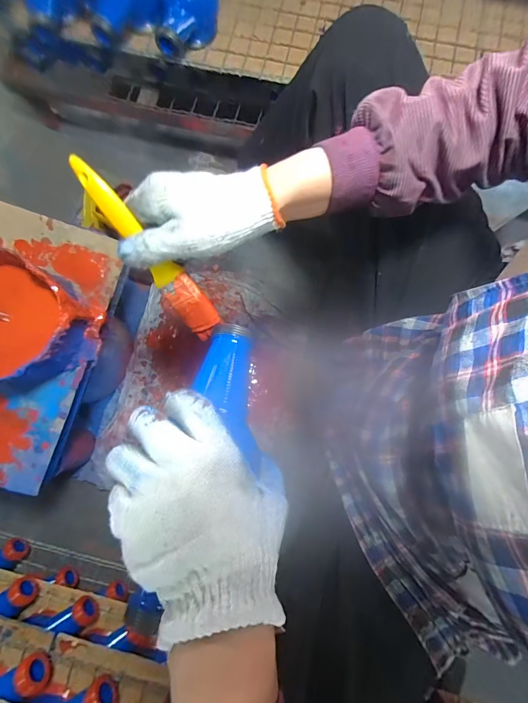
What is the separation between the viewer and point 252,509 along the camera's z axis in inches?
8.18

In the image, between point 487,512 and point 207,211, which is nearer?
point 487,512

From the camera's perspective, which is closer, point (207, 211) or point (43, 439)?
point (207, 211)

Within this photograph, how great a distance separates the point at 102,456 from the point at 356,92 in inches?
27.49

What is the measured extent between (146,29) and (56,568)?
1003 mm

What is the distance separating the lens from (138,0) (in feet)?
1.787

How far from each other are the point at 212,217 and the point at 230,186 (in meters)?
0.030

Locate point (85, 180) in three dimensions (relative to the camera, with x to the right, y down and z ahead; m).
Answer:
(-0.139, -0.133, 0.263)

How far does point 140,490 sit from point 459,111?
0.329 meters

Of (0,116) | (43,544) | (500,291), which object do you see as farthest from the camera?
(0,116)

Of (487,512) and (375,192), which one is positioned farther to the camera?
(375,192)

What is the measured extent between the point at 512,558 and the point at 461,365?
10.8 centimetres

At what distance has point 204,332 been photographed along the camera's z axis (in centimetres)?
32.5

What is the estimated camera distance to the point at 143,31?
0.581m

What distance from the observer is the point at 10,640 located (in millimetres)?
468

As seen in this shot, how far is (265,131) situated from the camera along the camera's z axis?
19.05 inches

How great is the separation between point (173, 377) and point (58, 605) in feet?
1.386

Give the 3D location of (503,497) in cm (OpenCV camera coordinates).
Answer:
(11.8, 7.2, 16.7)

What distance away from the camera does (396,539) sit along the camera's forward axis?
12.70 inches

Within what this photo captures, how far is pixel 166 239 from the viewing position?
0.259 metres

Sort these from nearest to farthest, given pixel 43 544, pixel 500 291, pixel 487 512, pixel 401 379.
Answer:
pixel 487 512 → pixel 500 291 → pixel 401 379 → pixel 43 544

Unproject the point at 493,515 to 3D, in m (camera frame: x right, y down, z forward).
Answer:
(0.115, 0.082, 0.170)

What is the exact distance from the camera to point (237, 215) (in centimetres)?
25.6
